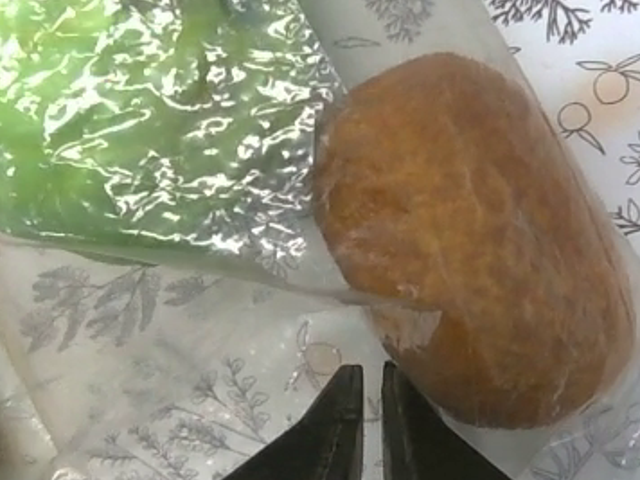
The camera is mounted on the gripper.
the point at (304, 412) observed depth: 11.2cm
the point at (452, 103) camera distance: 12.1cm
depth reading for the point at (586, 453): 15.7cm
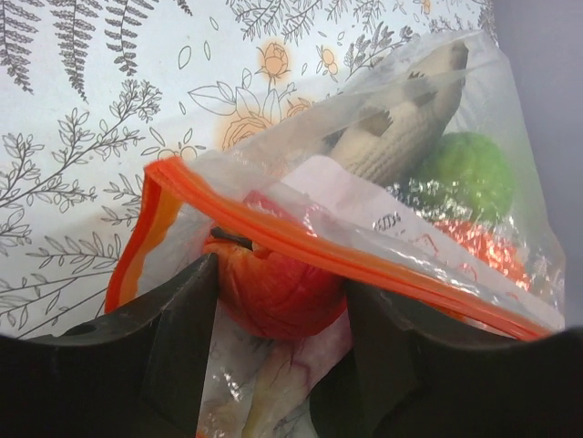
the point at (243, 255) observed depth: 13.5cm
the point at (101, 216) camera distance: 14.4cm
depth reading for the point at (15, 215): 12.7cm
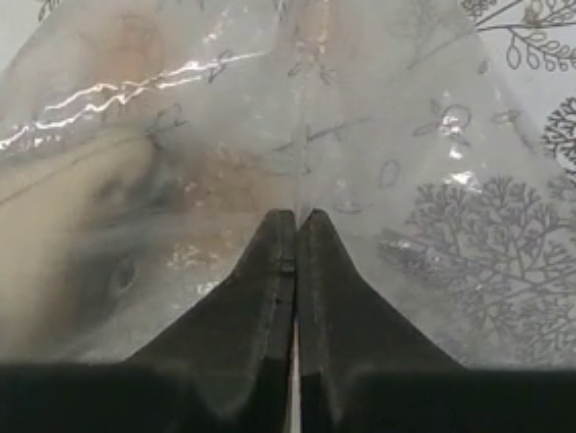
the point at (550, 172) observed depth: 17.4cm
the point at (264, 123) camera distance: 18.1cm
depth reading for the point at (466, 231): 18.3cm
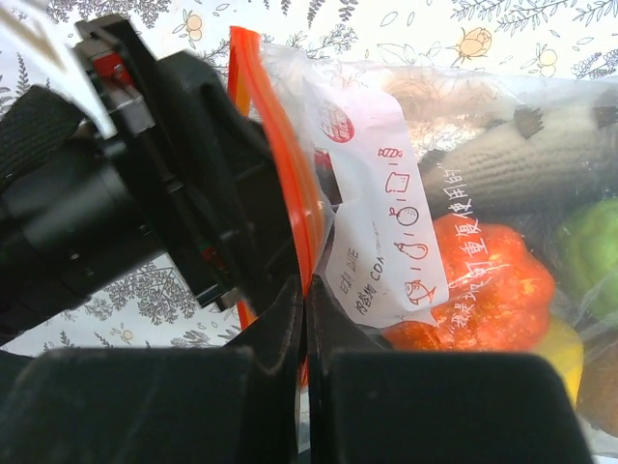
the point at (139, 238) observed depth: 13.1cm
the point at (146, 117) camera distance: 10.6cm
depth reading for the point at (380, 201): 15.6cm
